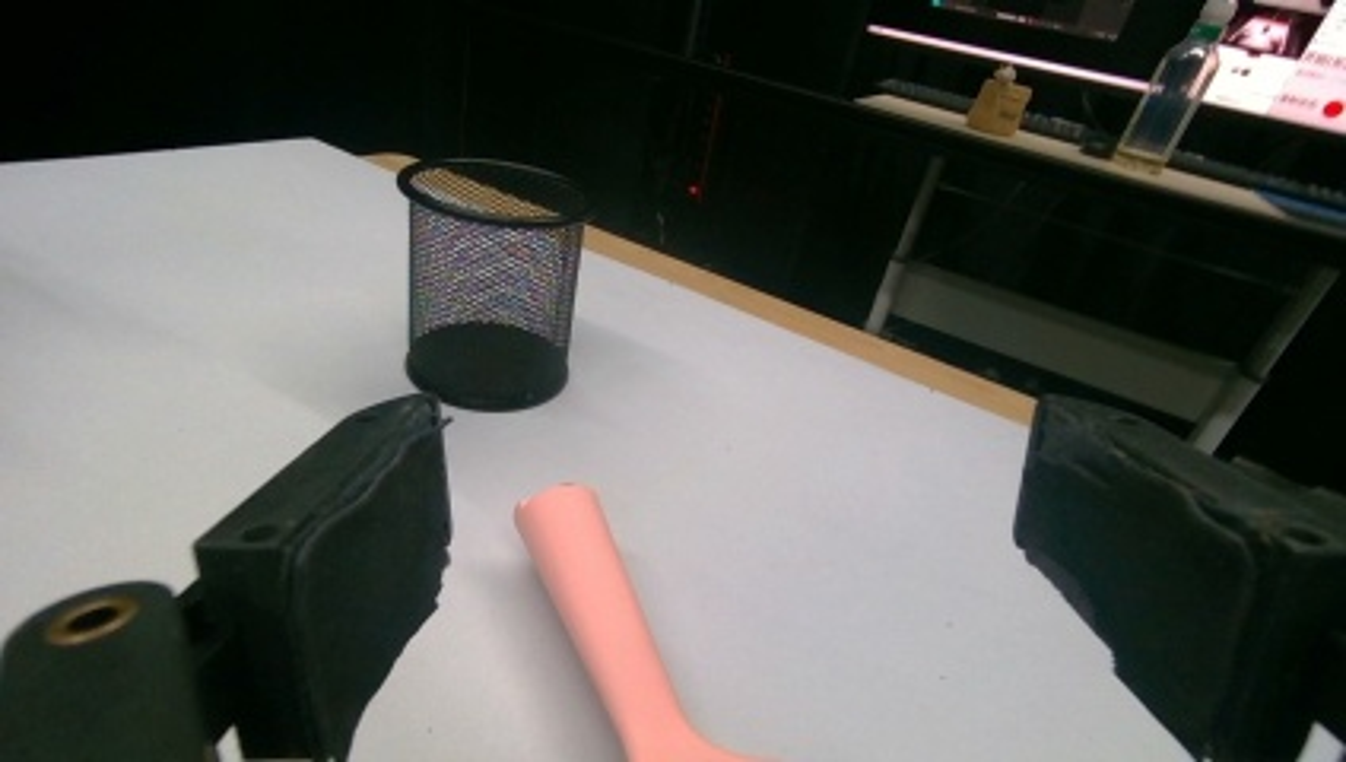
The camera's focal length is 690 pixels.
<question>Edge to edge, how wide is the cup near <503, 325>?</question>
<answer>7.5 centimeters</answer>
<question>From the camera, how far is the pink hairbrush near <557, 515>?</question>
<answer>22.6 centimeters</answer>
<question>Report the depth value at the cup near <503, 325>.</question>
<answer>31.5 centimeters</answer>
